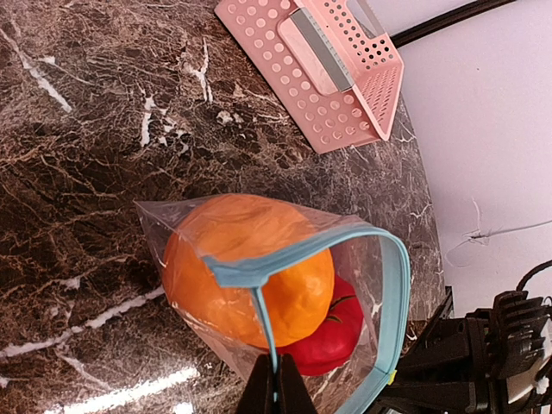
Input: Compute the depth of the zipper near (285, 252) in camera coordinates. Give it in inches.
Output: around 3 in
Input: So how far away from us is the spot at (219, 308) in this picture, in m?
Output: around 0.12 m
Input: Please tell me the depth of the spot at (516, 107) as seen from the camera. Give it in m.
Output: around 0.53 m
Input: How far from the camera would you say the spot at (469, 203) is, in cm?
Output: around 65 cm
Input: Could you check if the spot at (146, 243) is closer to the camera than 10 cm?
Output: nope
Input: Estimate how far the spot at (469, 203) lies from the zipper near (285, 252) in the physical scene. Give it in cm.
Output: around 76 cm
